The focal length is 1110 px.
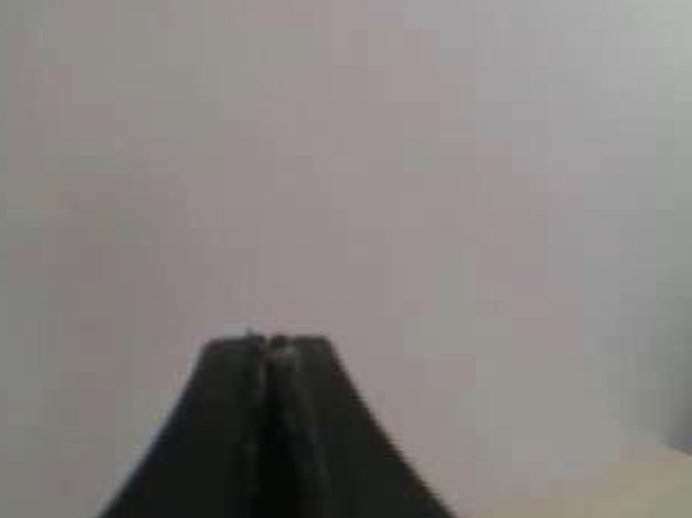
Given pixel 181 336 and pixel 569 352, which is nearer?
pixel 181 336

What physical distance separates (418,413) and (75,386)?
1.100ft

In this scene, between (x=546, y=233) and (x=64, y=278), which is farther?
(x=546, y=233)

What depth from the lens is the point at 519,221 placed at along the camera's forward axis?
1014 mm

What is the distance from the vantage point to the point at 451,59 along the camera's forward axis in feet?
3.019

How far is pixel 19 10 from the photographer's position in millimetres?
674

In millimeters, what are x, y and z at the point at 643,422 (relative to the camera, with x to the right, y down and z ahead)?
(299, 162, 1191)

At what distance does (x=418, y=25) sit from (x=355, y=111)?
91mm

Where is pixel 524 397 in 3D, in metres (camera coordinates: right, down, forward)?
(0.163, 0.126, 1.071)

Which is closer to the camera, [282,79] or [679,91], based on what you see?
[282,79]

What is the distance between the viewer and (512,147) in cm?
98.7

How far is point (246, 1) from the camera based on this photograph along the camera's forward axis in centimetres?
78.0

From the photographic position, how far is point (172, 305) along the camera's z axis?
0.800 m

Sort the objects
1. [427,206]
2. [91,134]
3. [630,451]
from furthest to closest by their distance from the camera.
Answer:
[630,451] → [427,206] → [91,134]

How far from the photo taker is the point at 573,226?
1.061 meters

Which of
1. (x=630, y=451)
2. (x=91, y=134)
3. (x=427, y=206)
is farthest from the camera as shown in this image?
(x=630, y=451)

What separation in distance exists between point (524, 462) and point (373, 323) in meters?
0.255

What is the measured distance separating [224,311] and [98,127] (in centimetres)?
18.0

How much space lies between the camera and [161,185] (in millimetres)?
771

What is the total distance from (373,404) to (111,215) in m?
0.311

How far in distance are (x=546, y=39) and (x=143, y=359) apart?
45.9 cm

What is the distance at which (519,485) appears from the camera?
109.5cm

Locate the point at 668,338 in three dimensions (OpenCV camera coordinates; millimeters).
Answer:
(326, 78, 1188)
